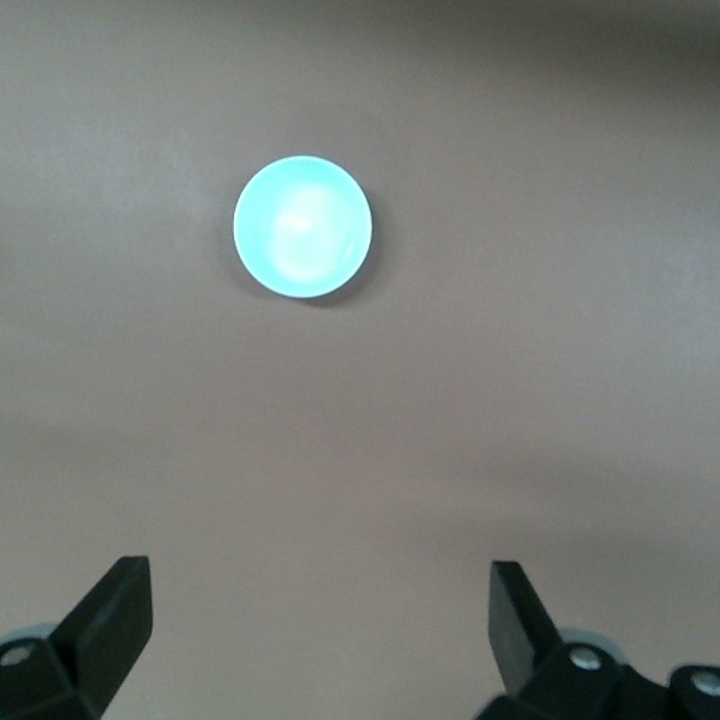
up-down alignment to the blue bowl @ (302,218), tool frame: 147 mm up
the blue bowl @ (302,218) depth along approach from the gripper tips: 384 mm
the blue bowl @ (302,218) lateral side vs the fingertips: left
